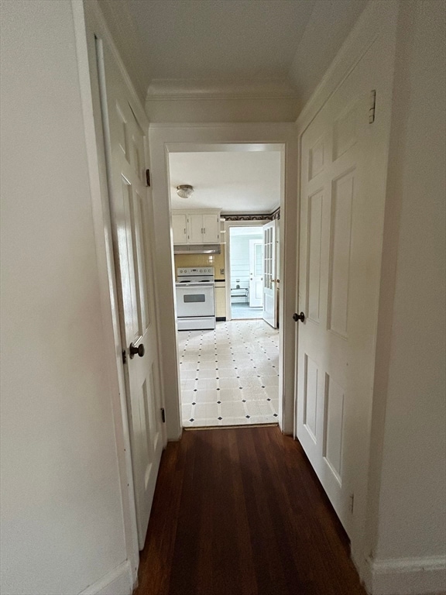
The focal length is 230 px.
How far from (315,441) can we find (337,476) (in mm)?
230

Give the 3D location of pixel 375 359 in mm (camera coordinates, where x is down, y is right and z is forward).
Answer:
(210, 521, 794)

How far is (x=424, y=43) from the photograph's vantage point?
0.67 m

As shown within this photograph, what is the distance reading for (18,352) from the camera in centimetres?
66

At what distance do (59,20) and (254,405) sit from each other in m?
2.37

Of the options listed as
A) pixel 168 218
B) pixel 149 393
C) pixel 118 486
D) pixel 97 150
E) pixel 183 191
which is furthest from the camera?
pixel 183 191

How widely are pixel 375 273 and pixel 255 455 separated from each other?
1407 millimetres

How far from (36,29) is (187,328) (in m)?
4.08

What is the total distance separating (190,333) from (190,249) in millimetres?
1568

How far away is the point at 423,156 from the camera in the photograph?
0.71 metres

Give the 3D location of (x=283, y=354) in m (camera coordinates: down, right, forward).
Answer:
(0.40, 0.43, 1.65)

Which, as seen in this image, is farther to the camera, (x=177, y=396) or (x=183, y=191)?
(x=183, y=191)

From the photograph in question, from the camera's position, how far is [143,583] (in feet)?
3.08

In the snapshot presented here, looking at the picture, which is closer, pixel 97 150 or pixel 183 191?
pixel 97 150

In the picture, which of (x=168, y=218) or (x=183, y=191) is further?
(x=183, y=191)

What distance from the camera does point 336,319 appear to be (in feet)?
3.57

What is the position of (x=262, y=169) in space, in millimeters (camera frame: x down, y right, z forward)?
(-1379, 421, 2510)

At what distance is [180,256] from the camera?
4.73 meters

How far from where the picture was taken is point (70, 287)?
2.31 ft

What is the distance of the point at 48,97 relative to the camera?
63cm

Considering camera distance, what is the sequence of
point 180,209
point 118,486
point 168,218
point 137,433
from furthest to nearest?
point 180,209 > point 168,218 > point 137,433 > point 118,486

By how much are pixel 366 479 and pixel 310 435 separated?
0.57 metres

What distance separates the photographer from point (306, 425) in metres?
1.49
